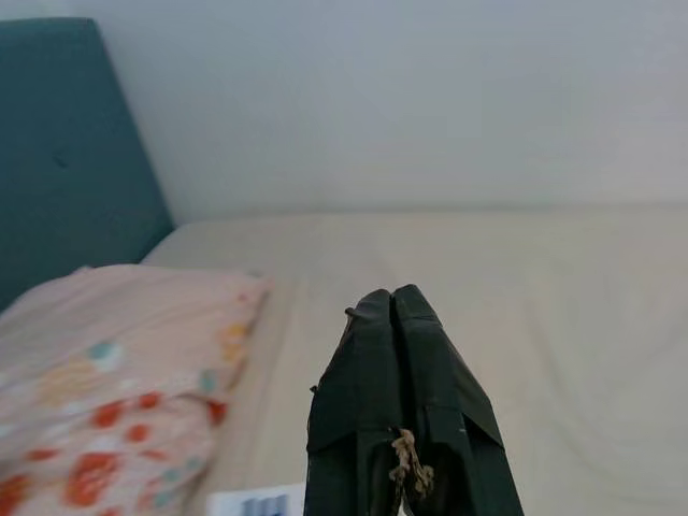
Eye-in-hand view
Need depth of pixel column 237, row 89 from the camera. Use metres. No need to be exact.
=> 0.86 metres
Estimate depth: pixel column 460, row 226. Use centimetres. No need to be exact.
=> 85 centimetres
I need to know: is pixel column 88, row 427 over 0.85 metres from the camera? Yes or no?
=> no
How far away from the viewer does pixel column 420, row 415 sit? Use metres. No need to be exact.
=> 0.07 metres
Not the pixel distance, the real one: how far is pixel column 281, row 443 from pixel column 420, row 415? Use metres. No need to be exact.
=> 0.50 metres
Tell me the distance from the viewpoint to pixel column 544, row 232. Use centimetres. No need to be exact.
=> 81 centimetres
